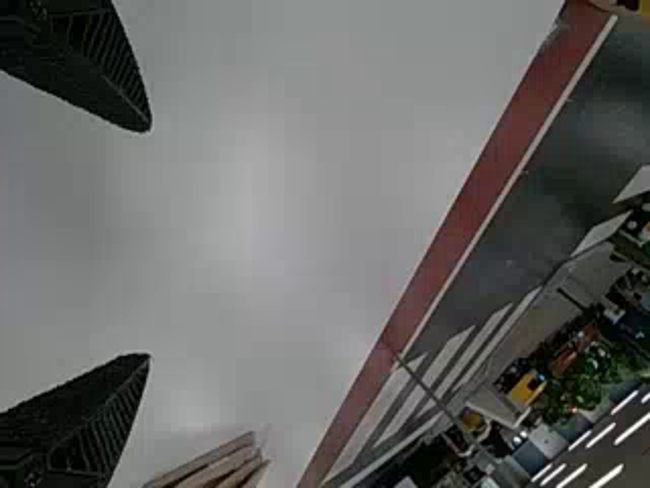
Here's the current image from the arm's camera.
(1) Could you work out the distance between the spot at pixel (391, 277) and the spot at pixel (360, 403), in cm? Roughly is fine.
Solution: Close to 375 cm.
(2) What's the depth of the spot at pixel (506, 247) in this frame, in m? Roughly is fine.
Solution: Depth: 3.75 m.
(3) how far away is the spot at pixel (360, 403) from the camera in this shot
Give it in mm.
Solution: Around 4035 mm.
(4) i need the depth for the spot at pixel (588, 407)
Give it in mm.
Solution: Approximately 9138 mm.
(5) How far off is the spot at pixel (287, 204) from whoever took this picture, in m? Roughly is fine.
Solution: The depth is 0.35 m.
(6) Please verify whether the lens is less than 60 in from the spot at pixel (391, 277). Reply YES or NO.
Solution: YES
